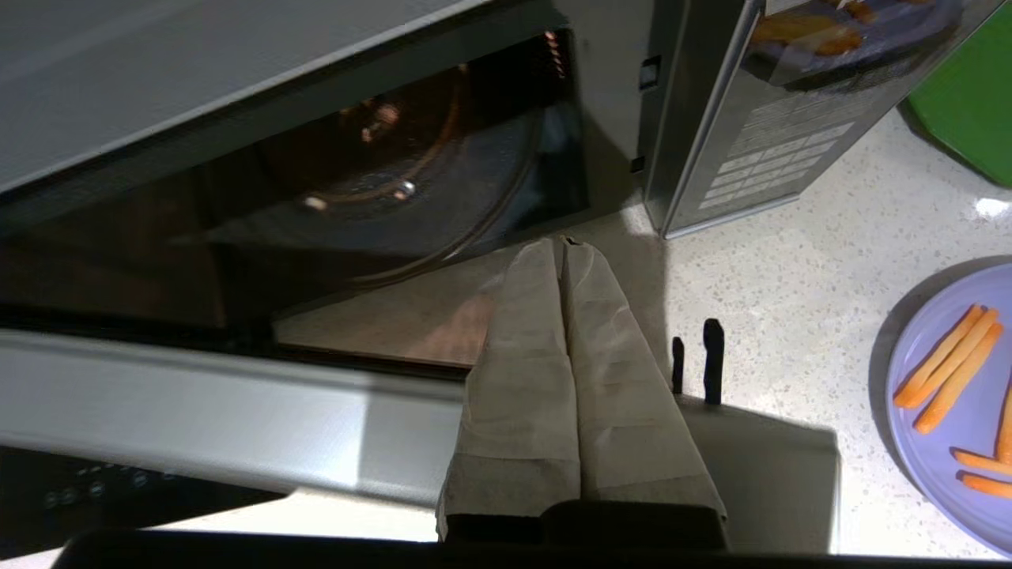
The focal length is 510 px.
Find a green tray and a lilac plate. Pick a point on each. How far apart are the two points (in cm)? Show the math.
Green tray: at (961, 101), depth ≈ 34.3 cm
Lilac plate: at (978, 510), depth ≈ 31.5 cm
Difference in the image plane ≈ 27.0 cm
Depth difference = 34.3 − 31.5 = 2.8 cm
Total distance = √(difference in the image plane² + depth difference²) = √(27.0² + 2.8²) = 27.1 cm
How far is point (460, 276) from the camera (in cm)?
42.6
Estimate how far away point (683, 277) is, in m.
0.39
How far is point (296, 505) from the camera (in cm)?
41.9
